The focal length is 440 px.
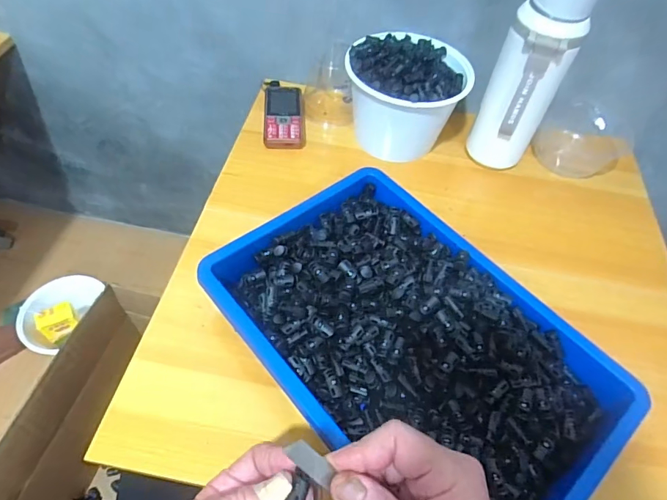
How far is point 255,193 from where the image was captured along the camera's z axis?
0.590 m

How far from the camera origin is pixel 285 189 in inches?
23.52

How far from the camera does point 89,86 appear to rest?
0.823 meters

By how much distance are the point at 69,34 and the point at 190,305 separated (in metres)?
0.586

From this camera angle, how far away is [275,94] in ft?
2.279

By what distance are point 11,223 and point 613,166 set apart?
137.0 centimetres

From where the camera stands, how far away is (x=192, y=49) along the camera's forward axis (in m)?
0.717

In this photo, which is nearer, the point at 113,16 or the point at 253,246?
the point at 253,246

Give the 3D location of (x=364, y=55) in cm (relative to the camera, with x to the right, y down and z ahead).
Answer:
(4.0, -25.2, 56.9)

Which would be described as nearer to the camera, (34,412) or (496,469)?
(496,469)

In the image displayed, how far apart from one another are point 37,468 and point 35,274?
1.901ft

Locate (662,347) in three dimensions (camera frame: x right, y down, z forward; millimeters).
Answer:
(387, 114, 518)

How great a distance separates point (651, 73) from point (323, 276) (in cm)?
57.5

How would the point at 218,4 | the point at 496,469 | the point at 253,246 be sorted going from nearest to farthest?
the point at 496,469
the point at 253,246
the point at 218,4

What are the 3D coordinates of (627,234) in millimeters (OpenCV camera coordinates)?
(403, -21, 603)

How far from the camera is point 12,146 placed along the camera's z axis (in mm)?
989

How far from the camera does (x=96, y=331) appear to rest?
2.321 ft

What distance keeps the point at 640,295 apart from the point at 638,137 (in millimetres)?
298

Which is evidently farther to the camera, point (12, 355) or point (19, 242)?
point (19, 242)

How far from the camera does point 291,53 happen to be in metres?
0.695

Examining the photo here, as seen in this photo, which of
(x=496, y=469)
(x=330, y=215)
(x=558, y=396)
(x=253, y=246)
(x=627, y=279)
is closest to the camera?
(x=496, y=469)

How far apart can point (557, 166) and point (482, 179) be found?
0.364 ft

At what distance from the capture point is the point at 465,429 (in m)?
0.383
